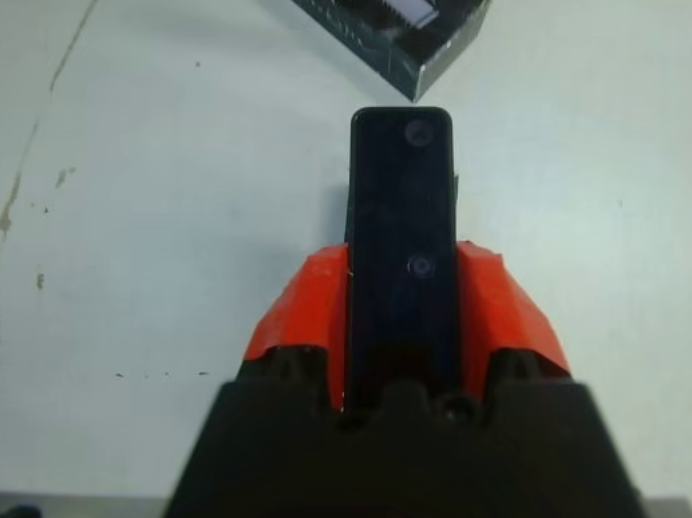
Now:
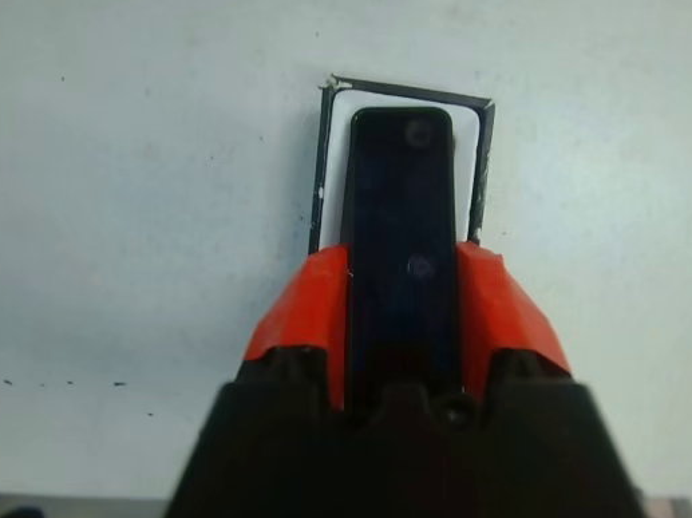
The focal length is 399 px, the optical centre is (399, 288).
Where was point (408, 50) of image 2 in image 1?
hidden
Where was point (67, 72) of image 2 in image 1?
[180, 165]
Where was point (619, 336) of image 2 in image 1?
[566, 329]
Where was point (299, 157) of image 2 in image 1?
[332, 213]
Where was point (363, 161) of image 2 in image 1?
moved
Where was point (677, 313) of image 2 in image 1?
[607, 311]
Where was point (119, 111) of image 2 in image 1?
[214, 188]
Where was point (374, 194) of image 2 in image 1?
moved
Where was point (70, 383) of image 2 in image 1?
[166, 375]
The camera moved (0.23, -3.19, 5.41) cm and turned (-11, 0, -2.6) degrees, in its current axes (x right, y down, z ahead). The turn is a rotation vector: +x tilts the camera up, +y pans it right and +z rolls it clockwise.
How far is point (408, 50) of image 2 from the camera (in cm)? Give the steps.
Match in image 1: hidden, so can't triangulate
Depth by eye ~ 13.1 cm
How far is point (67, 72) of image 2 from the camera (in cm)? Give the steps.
Match in image 1: (180, 165)
Lens distortion: too large to triangulate
Depth by eye ~ 12.3 cm
